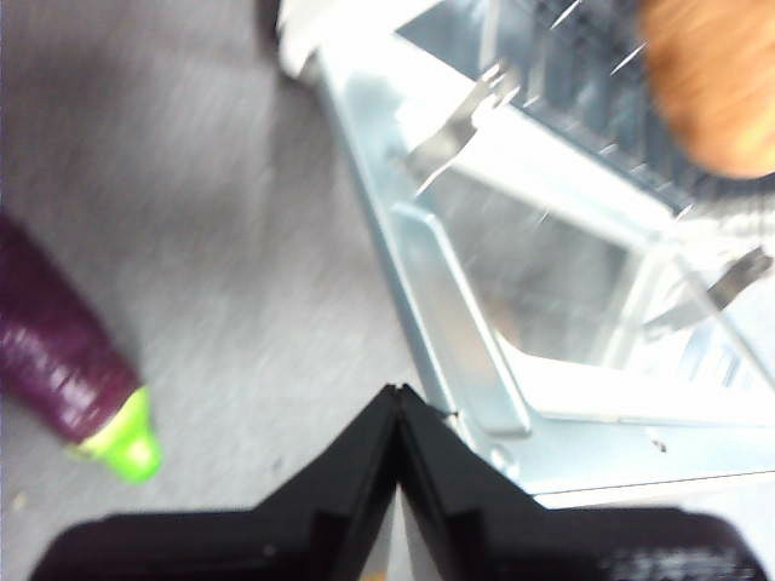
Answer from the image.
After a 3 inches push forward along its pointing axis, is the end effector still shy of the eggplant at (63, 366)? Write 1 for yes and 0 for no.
0
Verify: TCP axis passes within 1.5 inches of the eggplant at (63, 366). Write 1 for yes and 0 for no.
0
